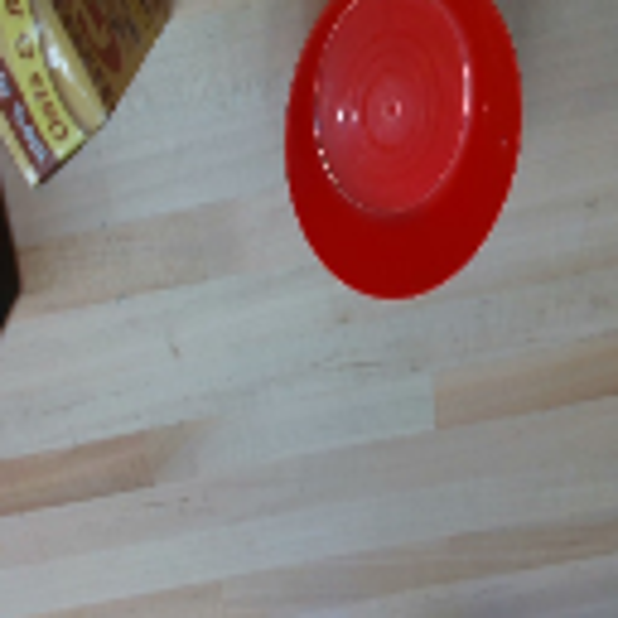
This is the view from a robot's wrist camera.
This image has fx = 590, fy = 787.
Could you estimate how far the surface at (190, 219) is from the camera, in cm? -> 34.9 cm.
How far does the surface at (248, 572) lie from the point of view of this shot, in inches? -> 17.4 in.
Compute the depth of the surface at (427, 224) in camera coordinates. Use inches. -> 13.2 in.
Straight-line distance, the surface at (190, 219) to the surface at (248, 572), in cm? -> 20.8 cm.
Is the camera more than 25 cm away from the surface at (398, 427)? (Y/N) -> Y.
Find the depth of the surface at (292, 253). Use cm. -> 35.6 cm.
